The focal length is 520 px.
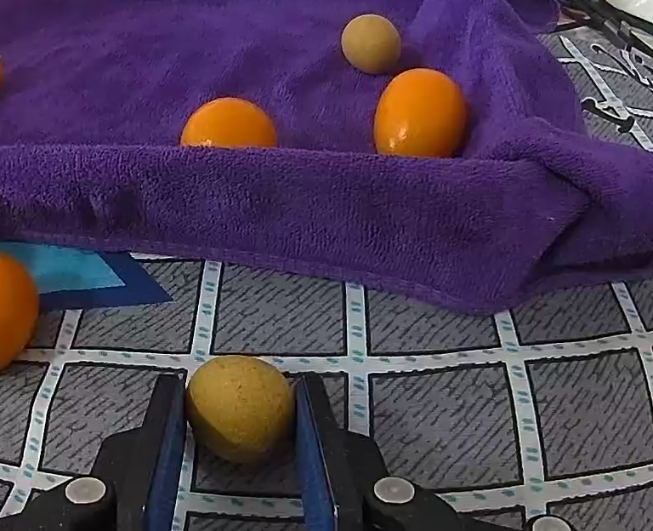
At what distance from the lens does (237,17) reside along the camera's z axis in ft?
0.869

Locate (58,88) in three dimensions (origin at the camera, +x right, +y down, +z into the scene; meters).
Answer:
(-0.130, -0.088, 0.223)

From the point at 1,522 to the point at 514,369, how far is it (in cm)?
12.2

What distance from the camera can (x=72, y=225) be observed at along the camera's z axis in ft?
0.502

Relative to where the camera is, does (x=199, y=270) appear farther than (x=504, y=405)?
Yes

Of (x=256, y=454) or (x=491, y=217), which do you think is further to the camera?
(x=491, y=217)

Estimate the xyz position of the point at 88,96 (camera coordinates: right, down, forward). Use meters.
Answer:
(-0.108, -0.079, 0.216)

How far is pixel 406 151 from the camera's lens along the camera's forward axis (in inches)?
6.39

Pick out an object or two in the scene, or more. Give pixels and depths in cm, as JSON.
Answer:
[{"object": "yellow fruit", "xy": [240, 407], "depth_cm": 10.7}]

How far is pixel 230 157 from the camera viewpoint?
0.134 metres

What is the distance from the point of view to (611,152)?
4.89 inches

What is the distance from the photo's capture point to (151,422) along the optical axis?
0.093 m

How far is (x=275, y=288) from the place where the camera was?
0.152 m

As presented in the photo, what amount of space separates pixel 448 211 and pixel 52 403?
116mm

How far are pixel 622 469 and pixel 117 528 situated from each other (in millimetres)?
117

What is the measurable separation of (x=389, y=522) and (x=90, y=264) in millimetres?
128

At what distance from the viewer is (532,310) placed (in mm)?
144

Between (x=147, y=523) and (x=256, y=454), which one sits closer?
(x=147, y=523)
